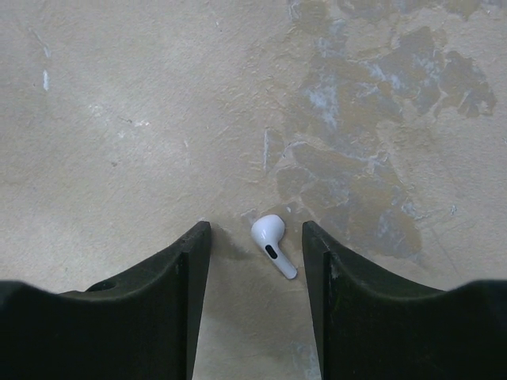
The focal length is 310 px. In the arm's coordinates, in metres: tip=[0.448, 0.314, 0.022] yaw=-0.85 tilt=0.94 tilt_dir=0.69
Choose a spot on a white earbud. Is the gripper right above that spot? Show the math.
White earbud: pixel (268, 229)
Where the gripper would land: (256, 227)
Error right in the image ~ 0.006 m
Error up in the image ~ -0.001 m
Image right, in the arm's axes = (cos(yaw), sin(yaw)) = (cos(-0.85), sin(-0.85)) = (0.660, -0.751)
Image up, in the arm's axes = (-sin(yaw), cos(yaw)) = (0.751, 0.660)
Move = error right * image right + error up * image up = 0.006 * (0.660, -0.751) + (-0.001) * (0.751, 0.660) = (0.003, -0.005) m
Target = tip + move = (0.448, 0.314) + (0.003, -0.005) = (0.451, 0.309) m
Distance to move = sqrt(0.003**2 + (-0.005)**2) = 0.006 m
Lined up (within 0.02 m)? 0.006 < 0.02, so yes
